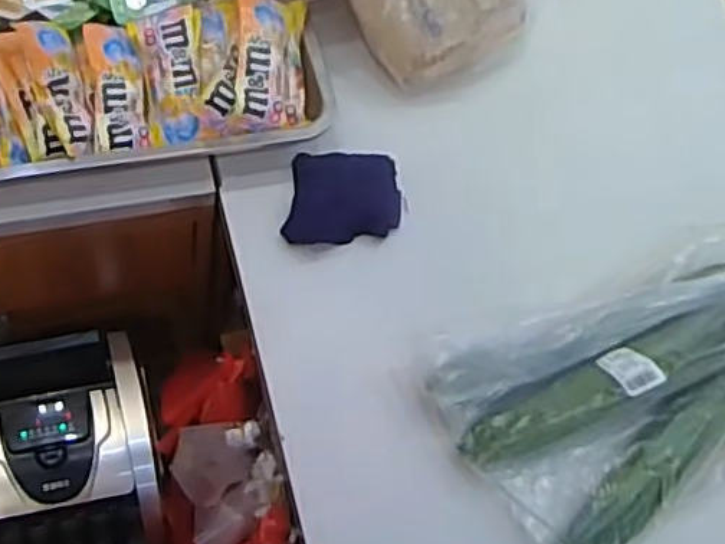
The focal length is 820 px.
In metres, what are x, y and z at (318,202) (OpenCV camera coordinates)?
(-0.046, -0.066, 0.804)

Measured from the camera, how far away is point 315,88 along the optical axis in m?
0.856

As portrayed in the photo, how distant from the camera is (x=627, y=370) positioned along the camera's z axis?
729 millimetres

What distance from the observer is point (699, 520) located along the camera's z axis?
72.8 centimetres

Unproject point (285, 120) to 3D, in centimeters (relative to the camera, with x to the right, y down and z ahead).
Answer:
(-7.8, -14.6, 81.0)

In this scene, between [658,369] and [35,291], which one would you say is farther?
[35,291]

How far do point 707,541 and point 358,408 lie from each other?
29.0 centimetres

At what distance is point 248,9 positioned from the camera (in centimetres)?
79.9

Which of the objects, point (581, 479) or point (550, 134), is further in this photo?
point (550, 134)

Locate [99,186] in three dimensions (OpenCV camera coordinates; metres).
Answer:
(-0.265, -0.088, 0.802)

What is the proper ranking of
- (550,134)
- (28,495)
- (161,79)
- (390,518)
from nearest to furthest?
(390,518) → (161,79) → (28,495) → (550,134)

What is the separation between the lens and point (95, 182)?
79.4cm

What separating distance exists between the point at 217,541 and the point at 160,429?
17.6 centimetres

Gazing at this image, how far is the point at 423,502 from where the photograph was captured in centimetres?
71.9

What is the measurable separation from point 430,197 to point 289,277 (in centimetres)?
22.7

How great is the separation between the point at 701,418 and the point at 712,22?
1.572ft

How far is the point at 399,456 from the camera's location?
0.730 m

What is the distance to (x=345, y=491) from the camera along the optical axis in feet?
2.306

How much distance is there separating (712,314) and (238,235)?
408mm

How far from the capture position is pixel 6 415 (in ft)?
2.925

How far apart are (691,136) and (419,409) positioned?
43.9cm

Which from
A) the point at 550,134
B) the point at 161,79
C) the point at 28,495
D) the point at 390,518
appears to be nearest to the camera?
the point at 390,518

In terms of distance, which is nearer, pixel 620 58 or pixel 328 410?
pixel 328 410
